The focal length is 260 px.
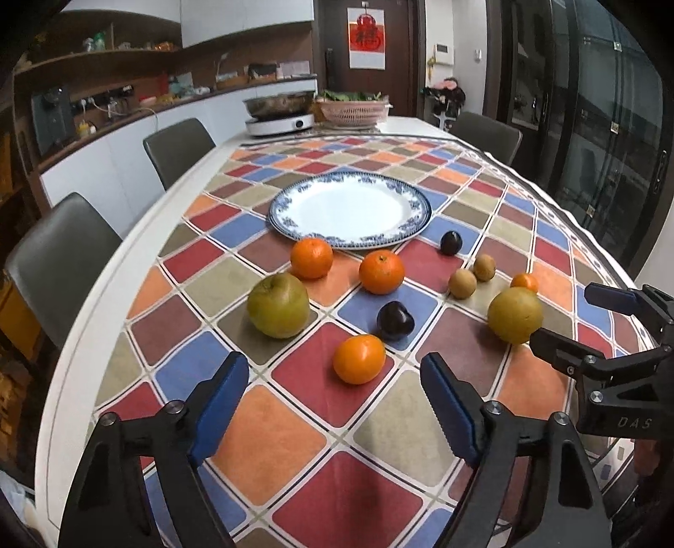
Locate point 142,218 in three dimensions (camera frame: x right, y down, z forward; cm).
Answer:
(-36.8, -13.0, 38.7)

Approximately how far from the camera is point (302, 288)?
193 millimetres

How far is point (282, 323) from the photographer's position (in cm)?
17.8

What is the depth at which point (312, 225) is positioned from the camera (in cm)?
31.1

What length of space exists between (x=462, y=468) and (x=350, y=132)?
860 millimetres

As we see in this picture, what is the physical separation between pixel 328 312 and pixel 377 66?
2.536 m

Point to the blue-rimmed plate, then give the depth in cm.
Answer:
(295, 202), 35.3 cm

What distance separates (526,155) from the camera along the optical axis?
59.60 inches

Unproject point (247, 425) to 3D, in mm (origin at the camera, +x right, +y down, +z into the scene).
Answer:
(-59, 94, 151)

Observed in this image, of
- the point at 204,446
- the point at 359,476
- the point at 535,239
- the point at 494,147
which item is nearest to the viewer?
the point at 204,446

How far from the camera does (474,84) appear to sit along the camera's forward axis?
136.4 centimetres

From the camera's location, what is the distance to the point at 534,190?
438 millimetres

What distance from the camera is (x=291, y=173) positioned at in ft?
1.523

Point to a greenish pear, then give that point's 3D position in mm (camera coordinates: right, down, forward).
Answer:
(278, 304), at (-39, 13, 177)

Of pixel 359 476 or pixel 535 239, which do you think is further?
pixel 535 239

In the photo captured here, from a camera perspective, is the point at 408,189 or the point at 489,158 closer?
the point at 408,189

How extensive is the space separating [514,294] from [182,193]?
22.60 inches

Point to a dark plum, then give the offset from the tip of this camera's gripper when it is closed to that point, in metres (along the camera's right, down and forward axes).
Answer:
(395, 320), offset (0.045, -0.010, 0.054)

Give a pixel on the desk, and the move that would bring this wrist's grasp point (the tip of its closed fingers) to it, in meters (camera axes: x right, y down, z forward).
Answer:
[127, 295], offset (-0.254, -0.024, 0.113)

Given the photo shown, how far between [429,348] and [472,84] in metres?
2.303

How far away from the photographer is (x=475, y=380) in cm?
16.6
